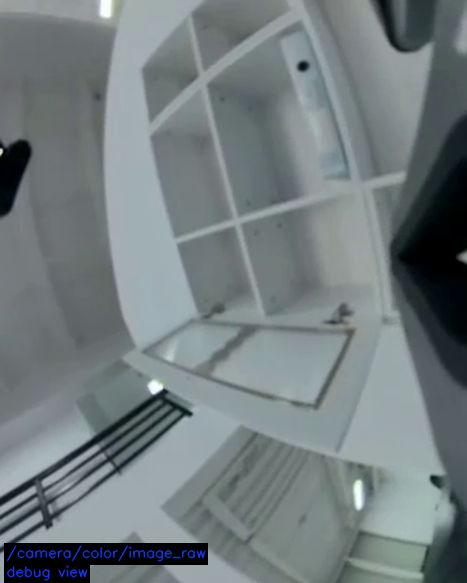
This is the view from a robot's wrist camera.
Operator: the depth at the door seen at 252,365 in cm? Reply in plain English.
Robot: 45.7 centimetres or so.
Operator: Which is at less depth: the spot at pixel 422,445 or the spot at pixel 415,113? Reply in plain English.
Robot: Looks like the spot at pixel 415,113.
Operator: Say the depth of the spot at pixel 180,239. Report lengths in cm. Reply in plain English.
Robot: Close to 76.3 centimetres.
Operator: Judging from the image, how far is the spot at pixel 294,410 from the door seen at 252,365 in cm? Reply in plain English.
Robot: Around 15.3 centimetres, point to point.
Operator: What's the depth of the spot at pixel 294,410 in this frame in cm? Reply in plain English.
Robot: The depth is 31.4 centimetres.
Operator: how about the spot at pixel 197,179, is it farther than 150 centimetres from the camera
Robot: no
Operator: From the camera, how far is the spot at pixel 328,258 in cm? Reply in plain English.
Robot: Maybe 70.4 centimetres.
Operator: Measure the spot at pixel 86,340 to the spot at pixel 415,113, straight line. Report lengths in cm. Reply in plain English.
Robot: Roughly 537.4 centimetres in a straight line.
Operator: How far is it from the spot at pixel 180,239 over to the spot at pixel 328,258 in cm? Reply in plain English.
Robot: Straight line: 48.9 centimetres.
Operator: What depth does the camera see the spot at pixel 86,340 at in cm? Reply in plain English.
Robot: Roughly 434.1 centimetres.
